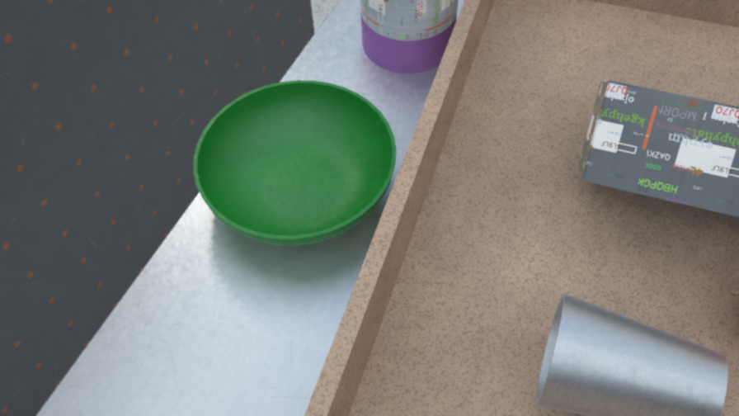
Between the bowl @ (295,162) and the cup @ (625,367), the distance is 30.9 cm.
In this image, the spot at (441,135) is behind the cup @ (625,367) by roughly 15.9 cm.
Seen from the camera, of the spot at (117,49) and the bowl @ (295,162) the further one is the spot at (117,49).
